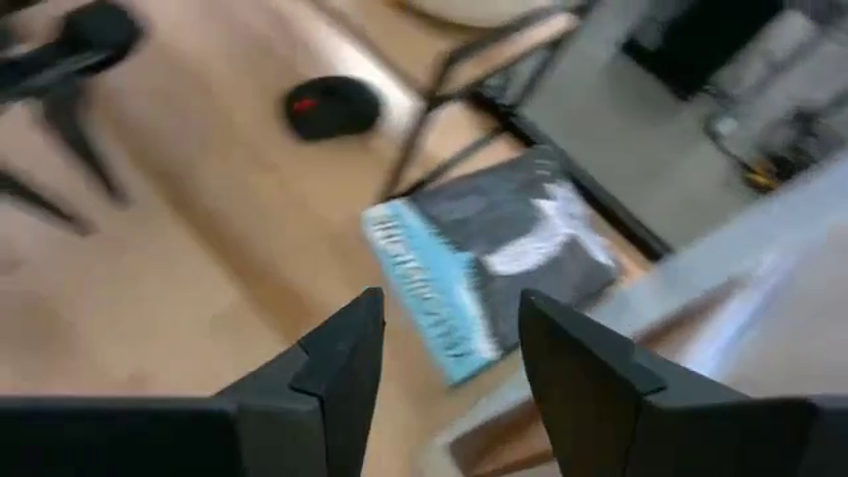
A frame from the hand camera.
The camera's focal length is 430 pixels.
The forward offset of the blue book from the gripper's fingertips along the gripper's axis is 244 mm.
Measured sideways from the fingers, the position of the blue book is 48 mm right.
